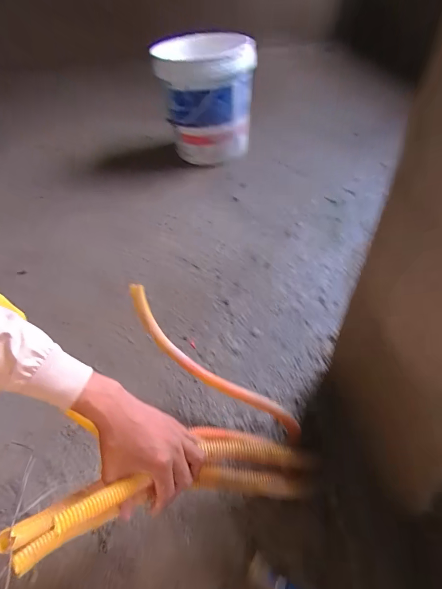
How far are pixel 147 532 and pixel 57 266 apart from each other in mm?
683

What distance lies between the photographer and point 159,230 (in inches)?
37.35

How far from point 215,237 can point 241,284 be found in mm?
182

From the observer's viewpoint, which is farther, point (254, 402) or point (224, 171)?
point (224, 171)

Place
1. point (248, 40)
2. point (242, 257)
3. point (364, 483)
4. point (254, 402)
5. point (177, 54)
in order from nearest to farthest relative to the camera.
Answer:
1. point (364, 483)
2. point (254, 402)
3. point (242, 257)
4. point (177, 54)
5. point (248, 40)

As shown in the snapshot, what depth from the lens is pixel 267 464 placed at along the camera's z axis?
0.429 meters

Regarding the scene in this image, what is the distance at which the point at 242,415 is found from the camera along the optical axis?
0.588 m

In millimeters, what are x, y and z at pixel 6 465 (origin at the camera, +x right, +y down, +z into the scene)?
(-352, 281, 556)

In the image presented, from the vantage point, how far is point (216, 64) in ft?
2.995

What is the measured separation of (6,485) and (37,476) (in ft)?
0.189

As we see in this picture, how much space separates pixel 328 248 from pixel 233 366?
37.5 cm

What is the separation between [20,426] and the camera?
597 millimetres

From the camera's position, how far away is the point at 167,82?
1101 millimetres

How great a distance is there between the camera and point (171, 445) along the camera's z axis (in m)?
0.385

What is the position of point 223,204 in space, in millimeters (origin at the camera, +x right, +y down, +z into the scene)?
(7, -271, 1022)

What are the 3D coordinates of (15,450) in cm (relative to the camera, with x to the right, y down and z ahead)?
(-34.7, 26.4, 57.3)

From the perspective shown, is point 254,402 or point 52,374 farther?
point 254,402

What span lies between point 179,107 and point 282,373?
94.6 cm

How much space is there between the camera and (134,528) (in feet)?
1.583

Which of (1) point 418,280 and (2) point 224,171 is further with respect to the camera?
(2) point 224,171

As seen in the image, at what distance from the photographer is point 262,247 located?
2.805 feet

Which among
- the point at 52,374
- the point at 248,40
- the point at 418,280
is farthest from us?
the point at 248,40

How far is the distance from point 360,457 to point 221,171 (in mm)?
972
